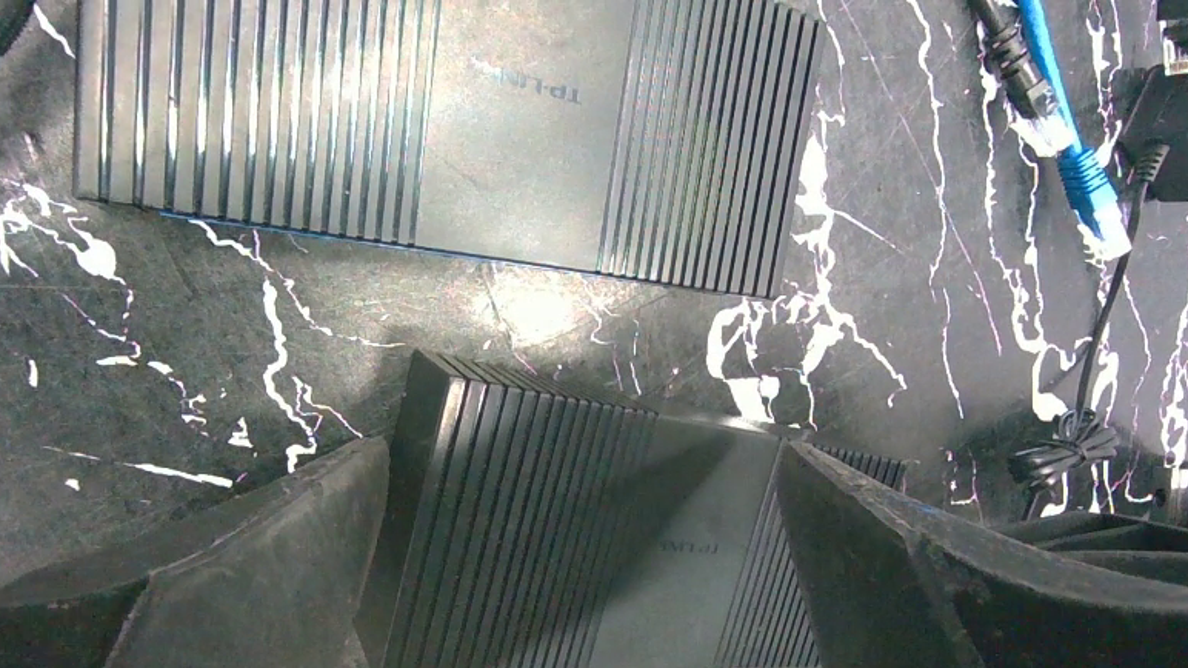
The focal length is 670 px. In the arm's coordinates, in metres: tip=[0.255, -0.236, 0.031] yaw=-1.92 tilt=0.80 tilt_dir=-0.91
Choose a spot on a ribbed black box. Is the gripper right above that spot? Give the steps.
Ribbed black box: at (565, 570)
Going straight down, the gripper lands at: (579, 454)
Gap right in the image ≈ -0.006 m
Gap up in the image ≈ -0.025 m
Image right, in the arm's axes = (cos(yaw), sin(yaw)) = (cos(-1.92), sin(-1.92)) = (-0.342, -0.940)
Image up, in the arm's axes = (-sin(yaw), cos(yaw)) = (0.940, -0.342)
Move = gap right × image right + gap up × image up = -0.006 × (-0.342, -0.940) + (-0.025) × (0.940, -0.342) = (-0.021, 0.014) m
Target = tip + move = (0.255, -0.236) + (-0.021, 0.014) = (0.234, -0.222) m
Length of the move = √((-0.021)² + 0.014²) = 0.025 m
Lined up (within 0.02 m)? 0.025 ≥ 0.02, so no
